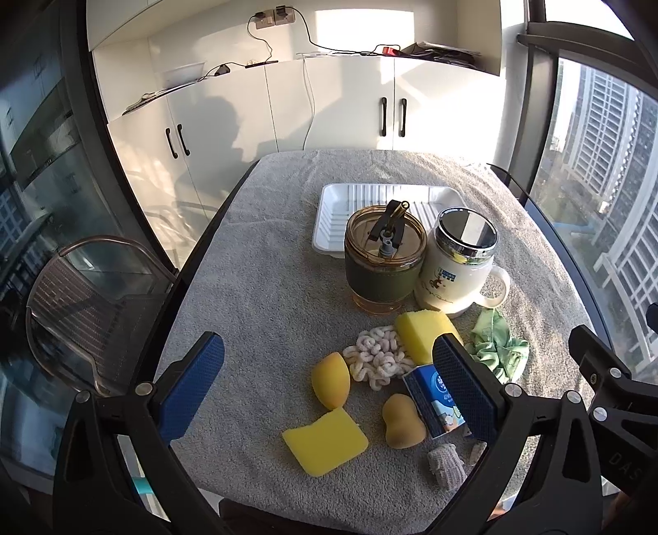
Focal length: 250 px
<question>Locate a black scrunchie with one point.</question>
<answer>Not in this picture</answer>
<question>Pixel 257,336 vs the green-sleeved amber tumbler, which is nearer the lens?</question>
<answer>green-sleeved amber tumbler</answer>
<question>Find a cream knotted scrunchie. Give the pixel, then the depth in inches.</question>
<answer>376,360, 9.4 inches</answer>
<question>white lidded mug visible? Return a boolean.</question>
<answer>True</answer>
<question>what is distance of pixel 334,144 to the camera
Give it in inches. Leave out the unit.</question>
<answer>29.9</answer>
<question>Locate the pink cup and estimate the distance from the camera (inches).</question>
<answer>Not visible</answer>
